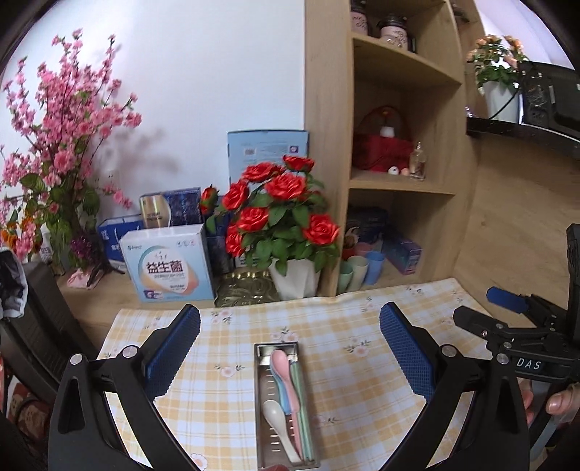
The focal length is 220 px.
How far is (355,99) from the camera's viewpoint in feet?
2.321

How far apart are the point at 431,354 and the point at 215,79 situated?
2.961 ft

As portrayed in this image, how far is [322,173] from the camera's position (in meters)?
0.613

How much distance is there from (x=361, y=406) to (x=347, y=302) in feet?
1.067

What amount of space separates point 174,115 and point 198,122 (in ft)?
0.353

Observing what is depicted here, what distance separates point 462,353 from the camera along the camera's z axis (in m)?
0.405

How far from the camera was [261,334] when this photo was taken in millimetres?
526

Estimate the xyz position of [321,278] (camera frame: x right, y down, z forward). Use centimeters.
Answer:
(10.1, 11.6, 67.1)

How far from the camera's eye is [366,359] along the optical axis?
44.7cm

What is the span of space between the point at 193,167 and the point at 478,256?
3.639ft

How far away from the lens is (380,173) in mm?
671

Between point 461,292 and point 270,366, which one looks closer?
point 270,366

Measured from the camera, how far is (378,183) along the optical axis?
0.506 metres

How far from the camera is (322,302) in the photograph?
2.043 ft

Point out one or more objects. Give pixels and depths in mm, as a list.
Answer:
- pink spoon [286,377]: 390 mm
- metal tray [261,405]: 331 mm

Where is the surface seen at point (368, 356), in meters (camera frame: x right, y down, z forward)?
(0.189, 0.274, 0.452)

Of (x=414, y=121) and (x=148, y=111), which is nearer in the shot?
(x=148, y=111)

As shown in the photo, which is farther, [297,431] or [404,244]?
[404,244]
